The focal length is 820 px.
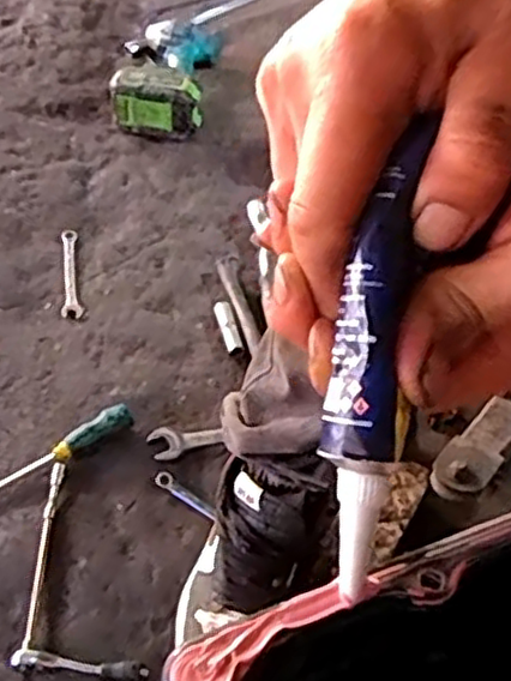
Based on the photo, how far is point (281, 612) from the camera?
0.758ft

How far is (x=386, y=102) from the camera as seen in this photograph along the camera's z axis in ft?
0.72

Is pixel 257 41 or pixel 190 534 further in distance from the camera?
pixel 257 41

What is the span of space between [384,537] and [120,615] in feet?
0.92

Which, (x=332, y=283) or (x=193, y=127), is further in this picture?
(x=193, y=127)

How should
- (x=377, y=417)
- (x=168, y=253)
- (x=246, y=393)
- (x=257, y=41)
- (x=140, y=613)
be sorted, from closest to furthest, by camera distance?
(x=377, y=417), (x=246, y=393), (x=140, y=613), (x=168, y=253), (x=257, y=41)

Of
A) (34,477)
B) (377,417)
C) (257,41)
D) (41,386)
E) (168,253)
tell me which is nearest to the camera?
(377,417)

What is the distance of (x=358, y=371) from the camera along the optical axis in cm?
22.5

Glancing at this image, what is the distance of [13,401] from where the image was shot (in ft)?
3.22

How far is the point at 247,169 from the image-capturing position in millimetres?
1319

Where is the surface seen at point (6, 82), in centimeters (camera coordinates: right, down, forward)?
(-41.5, -42.9, 140.2)

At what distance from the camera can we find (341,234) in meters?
0.23

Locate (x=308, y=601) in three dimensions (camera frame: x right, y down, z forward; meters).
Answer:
(0.016, 0.076, 0.232)

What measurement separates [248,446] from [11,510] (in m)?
0.33

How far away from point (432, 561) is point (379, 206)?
107mm

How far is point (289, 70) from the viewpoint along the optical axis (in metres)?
0.24

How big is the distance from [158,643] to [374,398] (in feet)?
2.12

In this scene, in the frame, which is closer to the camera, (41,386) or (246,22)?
(41,386)

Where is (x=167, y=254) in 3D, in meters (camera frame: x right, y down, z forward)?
(-0.126, -0.121, 1.180)

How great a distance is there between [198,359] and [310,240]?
82.3 centimetres

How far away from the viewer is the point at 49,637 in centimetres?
77.6

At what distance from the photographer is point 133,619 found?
801 millimetres

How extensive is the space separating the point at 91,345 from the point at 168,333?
0.329 ft
